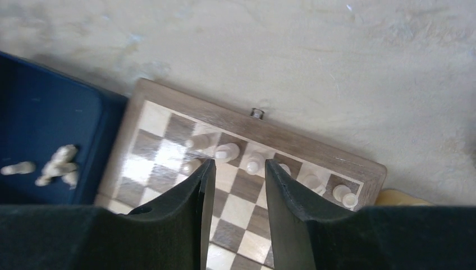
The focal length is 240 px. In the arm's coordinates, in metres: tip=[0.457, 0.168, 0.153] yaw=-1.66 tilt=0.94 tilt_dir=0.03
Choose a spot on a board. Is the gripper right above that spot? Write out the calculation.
Board: pixel (169, 116)
Spot straight below the gripper: (257, 156)
Error right in the picture ≈ -0.098 m
Error up in the picture ≈ 0.044 m
Picture right, in the arm's axes = (cos(yaw), sin(yaw)) = (cos(-1.66), sin(-1.66)) = (-0.089, -0.996)
Picture up, in the arm's axes = (-sin(yaw), cos(yaw)) = (0.996, -0.089)
Move = error right × picture right + error up × picture up = -0.098 × (-0.089, -0.996) + 0.044 × (0.996, -0.089) = (0.053, 0.094) m
New position = tip + move = (0.457, 0.168) + (0.053, 0.094) = (0.510, 0.262) m
Distance to move = √(0.053² + 0.094²) = 0.108 m
Lined up (within 0.02 m)? 0.108 ≥ 0.02, so no
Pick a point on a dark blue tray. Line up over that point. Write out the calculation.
Dark blue tray: pixel (58, 112)
Spot straight below the gripper: (257, 156)
Error right in the picture ≈ -0.263 m
Error up in the picture ≈ 0.056 m
Picture right, in the arm's axes = (cos(yaw), sin(yaw)) = (cos(-1.66), sin(-1.66)) = (-0.089, -0.996)
Picture up, in the arm's axes = (-sin(yaw), cos(yaw)) = (0.996, -0.089)
Move = error right × picture right + error up × picture up = -0.263 × (-0.089, -0.996) + 0.056 × (0.996, -0.089) = (0.079, 0.257) m
New position = tip + move = (0.457, 0.168) + (0.079, 0.257) = (0.536, 0.425) m
Distance to move = √(0.079² + 0.257²) = 0.269 m
Lined up to begin with (within 0.02 m)? 0.269 ≥ 0.02, so no
